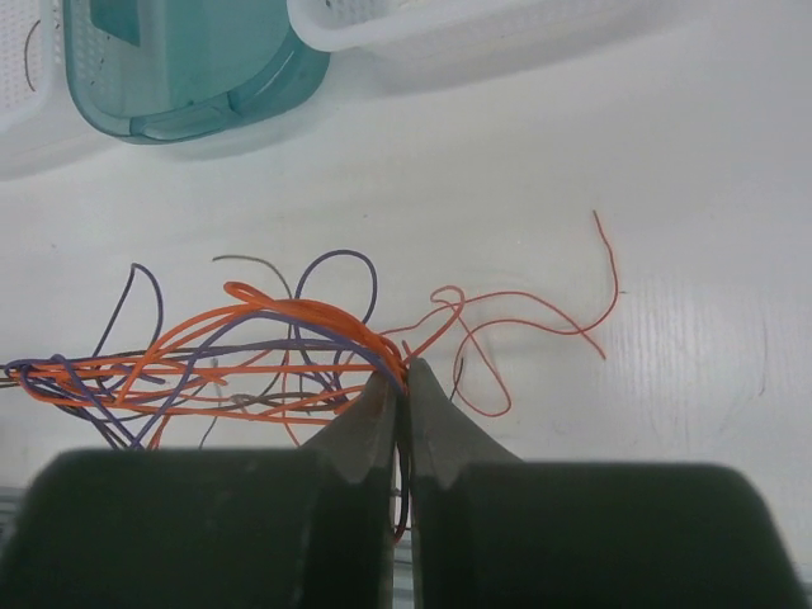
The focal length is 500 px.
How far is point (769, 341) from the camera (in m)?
0.34
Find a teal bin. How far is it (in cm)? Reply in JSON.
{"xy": [161, 70], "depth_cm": 50.8}
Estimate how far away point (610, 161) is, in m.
0.37
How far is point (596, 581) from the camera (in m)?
0.03
